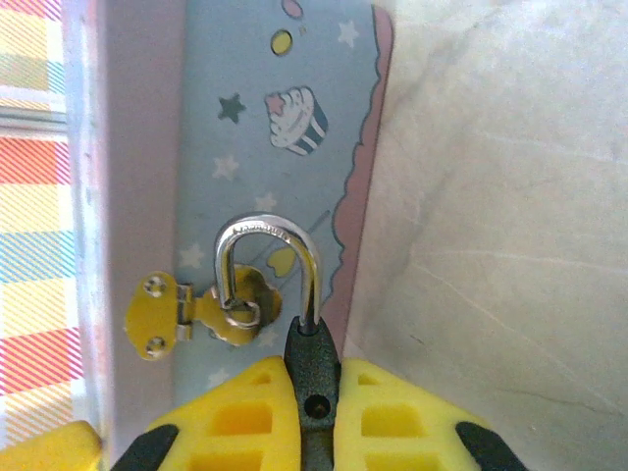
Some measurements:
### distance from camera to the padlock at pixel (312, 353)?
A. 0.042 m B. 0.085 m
B.

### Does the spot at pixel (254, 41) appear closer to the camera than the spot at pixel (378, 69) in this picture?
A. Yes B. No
A.

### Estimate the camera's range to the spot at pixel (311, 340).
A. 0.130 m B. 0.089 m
B.

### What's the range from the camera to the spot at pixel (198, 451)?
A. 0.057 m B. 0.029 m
A.

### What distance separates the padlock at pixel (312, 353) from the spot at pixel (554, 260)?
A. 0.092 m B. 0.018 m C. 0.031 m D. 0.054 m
D.

